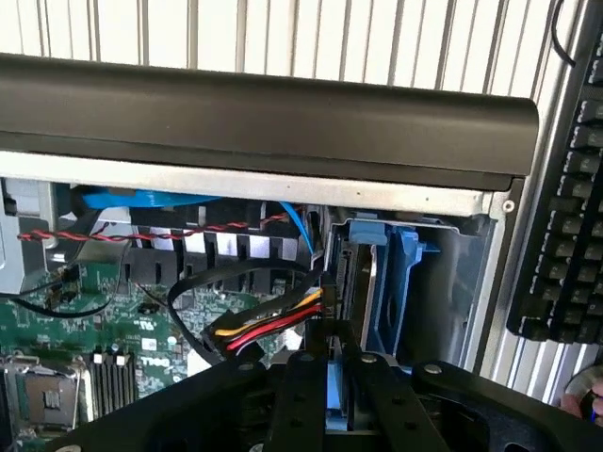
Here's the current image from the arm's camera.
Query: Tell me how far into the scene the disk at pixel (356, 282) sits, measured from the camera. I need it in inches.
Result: ~7.1 in.
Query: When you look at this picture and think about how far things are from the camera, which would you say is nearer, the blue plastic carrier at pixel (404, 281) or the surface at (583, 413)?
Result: The blue plastic carrier at pixel (404, 281).
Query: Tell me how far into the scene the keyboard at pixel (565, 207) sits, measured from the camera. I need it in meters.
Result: ~0.293 m.
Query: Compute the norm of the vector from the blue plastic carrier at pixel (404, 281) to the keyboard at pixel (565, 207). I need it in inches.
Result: ~7.3 in.
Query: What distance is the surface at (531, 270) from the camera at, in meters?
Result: ~0.315 m.
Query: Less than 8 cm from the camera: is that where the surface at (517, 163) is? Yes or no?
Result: No.
